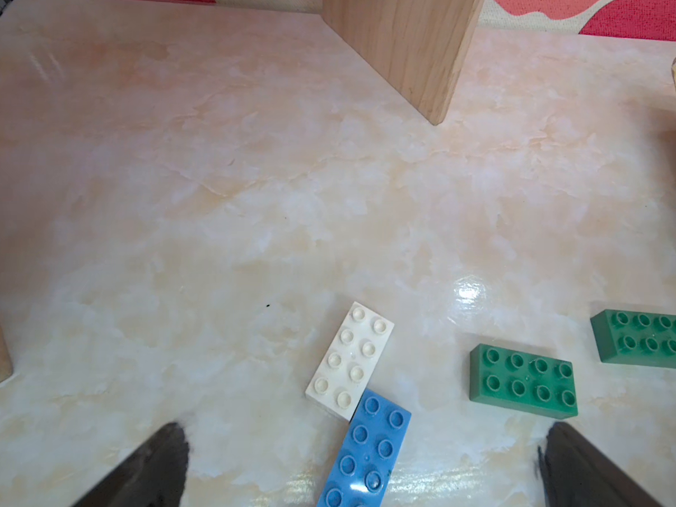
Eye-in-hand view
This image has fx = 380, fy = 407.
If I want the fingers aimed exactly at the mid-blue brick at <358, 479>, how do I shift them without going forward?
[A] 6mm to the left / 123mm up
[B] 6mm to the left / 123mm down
[B] 6mm to the left / 123mm down

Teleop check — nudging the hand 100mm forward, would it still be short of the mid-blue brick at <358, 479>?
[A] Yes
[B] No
[B] No

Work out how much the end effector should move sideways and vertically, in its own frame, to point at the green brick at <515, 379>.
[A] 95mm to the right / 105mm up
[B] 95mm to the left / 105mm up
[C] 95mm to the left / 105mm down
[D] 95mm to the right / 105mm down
[D] 95mm to the right / 105mm down

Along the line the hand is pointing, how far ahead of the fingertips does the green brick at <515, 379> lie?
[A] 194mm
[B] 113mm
[B] 113mm

